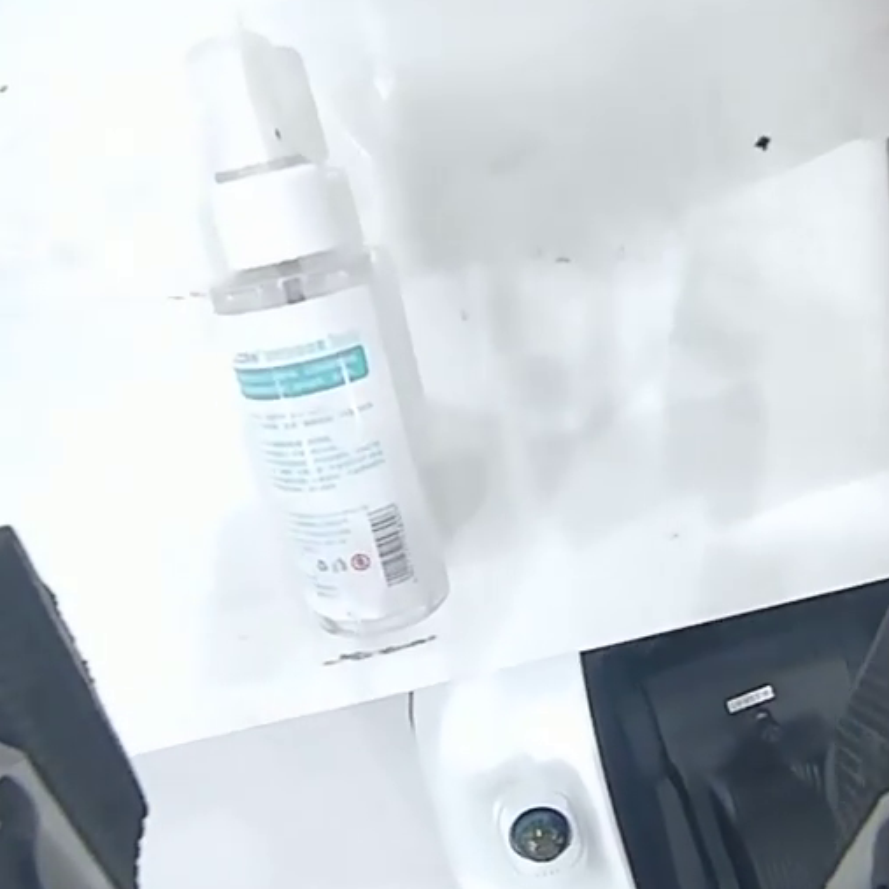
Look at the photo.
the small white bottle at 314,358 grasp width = 3.6 cm
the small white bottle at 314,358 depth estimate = 19.1 cm
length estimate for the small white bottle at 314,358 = 14.4 cm
